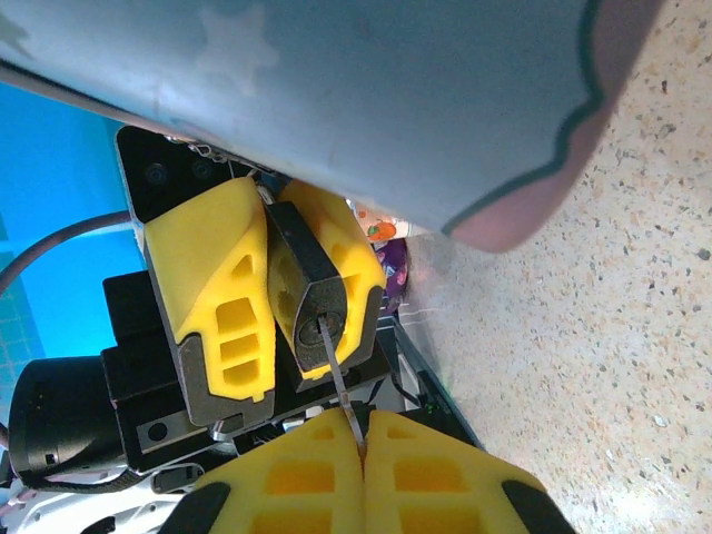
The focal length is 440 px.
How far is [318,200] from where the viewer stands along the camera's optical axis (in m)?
0.104

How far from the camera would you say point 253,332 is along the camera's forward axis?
11.0cm

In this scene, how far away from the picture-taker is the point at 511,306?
253 mm

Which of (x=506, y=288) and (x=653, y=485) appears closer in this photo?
(x=653, y=485)

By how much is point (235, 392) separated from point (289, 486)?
0.054 metres

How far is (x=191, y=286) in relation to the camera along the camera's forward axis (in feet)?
0.321

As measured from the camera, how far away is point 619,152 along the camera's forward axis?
0.472 feet

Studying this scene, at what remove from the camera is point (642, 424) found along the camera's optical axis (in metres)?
0.155

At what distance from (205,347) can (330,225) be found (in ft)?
0.140

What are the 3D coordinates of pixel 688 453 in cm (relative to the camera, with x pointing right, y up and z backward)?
(10.4, -5.7, -13.6)

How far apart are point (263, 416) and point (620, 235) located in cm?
13.5

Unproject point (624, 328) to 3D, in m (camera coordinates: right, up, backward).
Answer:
(0.097, -0.021, -0.156)

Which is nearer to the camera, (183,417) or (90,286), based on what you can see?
(183,417)

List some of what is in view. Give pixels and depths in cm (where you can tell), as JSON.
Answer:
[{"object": "thin grey key", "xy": [342, 384]}, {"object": "small dark padlock", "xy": [309, 292], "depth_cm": 9.2}]

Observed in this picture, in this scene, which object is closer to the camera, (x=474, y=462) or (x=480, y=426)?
(x=474, y=462)

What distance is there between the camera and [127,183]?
16.5 centimetres

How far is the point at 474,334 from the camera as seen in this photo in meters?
0.331

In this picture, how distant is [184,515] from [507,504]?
4.3 centimetres
